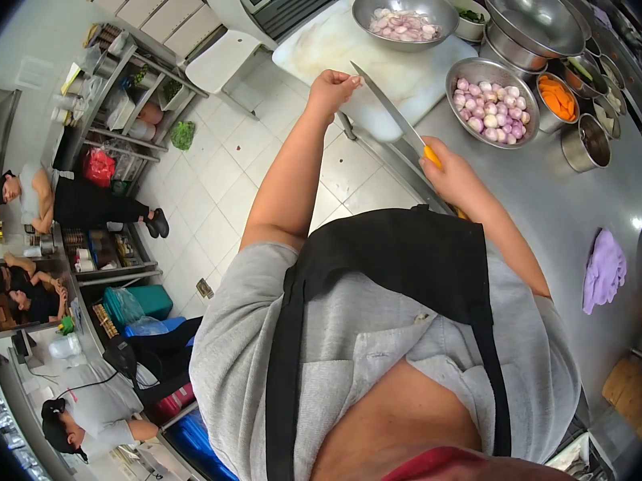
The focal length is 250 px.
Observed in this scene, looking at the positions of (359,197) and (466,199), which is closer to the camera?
(466,199)

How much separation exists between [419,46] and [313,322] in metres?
0.550

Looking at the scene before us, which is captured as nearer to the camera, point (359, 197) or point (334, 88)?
point (334, 88)

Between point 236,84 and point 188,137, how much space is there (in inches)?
20.65

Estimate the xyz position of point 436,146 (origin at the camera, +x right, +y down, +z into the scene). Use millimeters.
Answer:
(171, -139, 323)

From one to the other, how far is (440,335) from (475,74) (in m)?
0.490

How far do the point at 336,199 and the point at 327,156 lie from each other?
244 mm

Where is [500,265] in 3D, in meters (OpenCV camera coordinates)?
(0.182, 0.027, 0.204)

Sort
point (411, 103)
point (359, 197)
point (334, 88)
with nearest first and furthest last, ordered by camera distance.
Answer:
point (334, 88), point (411, 103), point (359, 197)

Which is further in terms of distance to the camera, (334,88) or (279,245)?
(334,88)

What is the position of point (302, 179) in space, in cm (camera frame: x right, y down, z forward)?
(-2.7, -8.8, 35.1)

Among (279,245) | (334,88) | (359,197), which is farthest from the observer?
(359,197)

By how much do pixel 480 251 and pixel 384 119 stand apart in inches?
12.88

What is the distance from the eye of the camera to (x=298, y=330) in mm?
171

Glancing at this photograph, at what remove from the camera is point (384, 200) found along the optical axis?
1.256 meters

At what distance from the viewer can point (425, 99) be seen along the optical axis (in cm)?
40.9

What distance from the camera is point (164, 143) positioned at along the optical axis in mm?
1746

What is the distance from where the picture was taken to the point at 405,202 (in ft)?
3.936

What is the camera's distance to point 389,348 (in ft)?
0.474

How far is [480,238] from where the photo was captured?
0.227 meters

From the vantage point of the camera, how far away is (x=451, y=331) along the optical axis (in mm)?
170

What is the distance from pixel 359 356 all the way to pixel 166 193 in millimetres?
2046

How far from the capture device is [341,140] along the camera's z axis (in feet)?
4.142
